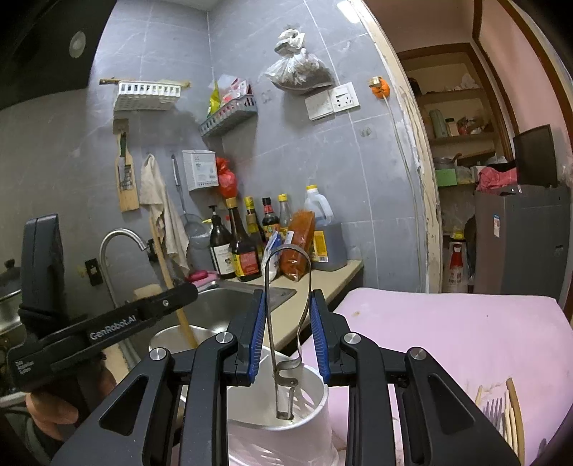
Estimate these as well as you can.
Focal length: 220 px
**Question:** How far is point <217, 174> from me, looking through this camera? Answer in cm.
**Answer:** 81.9 centimetres

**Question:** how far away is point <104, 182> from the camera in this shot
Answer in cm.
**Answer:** 52.2 centimetres

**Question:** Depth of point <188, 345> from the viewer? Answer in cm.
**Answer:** 20.3 centimetres

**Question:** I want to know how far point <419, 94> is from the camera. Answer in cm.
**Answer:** 125.8 centimetres

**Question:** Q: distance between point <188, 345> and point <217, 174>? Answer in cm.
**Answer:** 73.8 centimetres

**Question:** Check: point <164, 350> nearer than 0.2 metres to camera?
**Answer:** Yes

